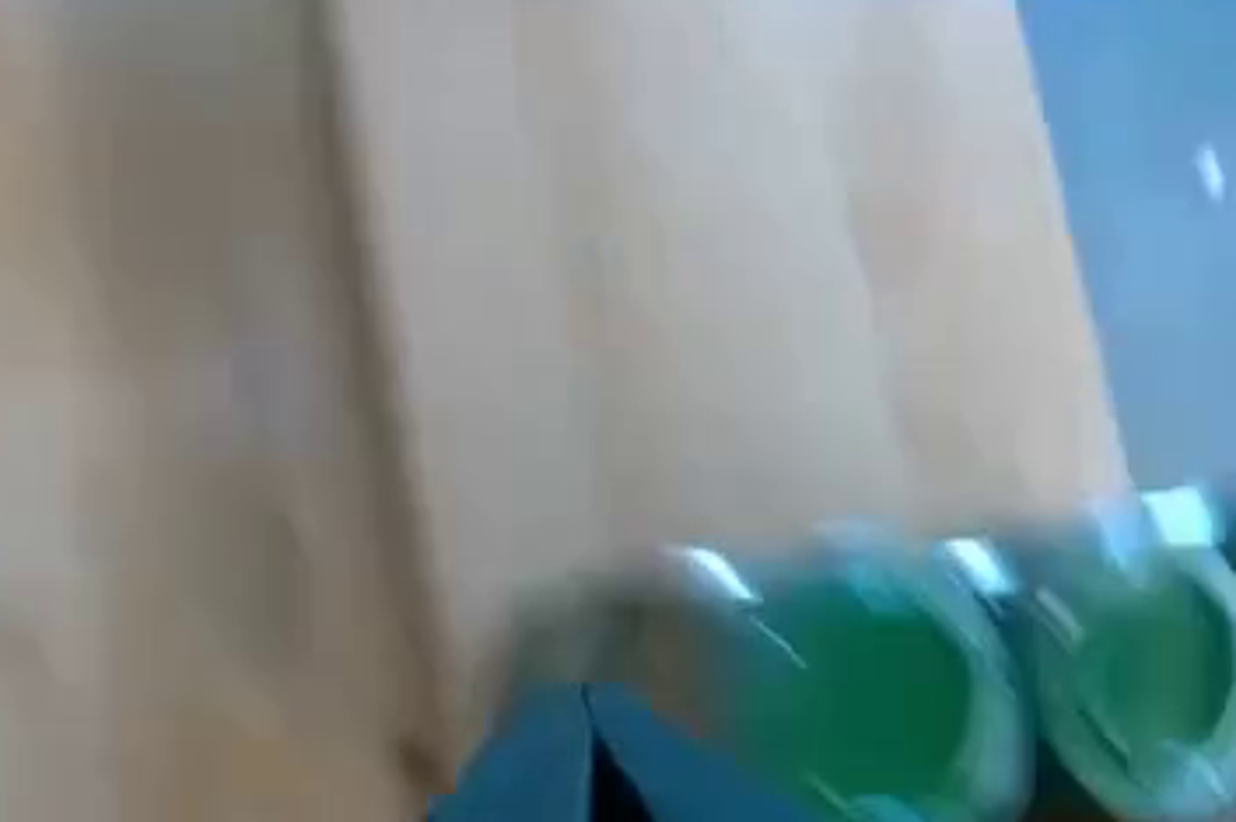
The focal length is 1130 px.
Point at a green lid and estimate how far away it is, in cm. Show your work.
Position in the image: (863, 708)
Edge pixels: (760, 587), (1017, 813)
Apparent span = sqrt((1017 - 760)^2 + (813 - 587)^2) = 342 px
Real span: about 4.5 cm
Depth = focal length * real span / apparent span = 1130 * 4.5 / 342 = 14.9 cm
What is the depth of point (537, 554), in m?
0.250
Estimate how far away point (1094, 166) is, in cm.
143.8
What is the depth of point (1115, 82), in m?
1.472
